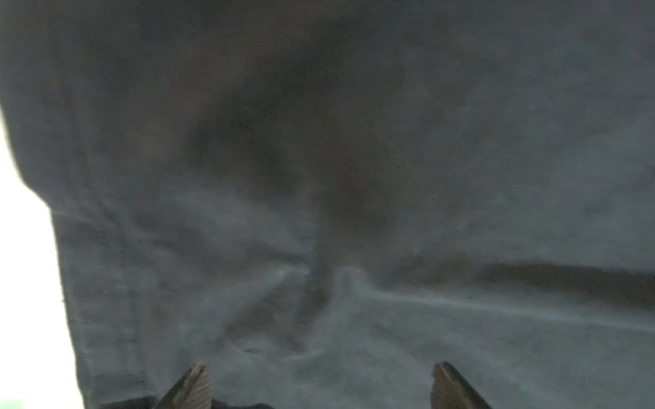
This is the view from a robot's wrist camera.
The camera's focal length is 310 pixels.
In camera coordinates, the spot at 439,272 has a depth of 122 mm.
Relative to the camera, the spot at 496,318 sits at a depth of 128 mm.
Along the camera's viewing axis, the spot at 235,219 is 117 mm out.
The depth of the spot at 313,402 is 149 mm.
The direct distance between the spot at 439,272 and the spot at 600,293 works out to 62 mm.
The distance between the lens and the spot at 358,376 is 142 mm.
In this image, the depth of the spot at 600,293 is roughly 122 mm.
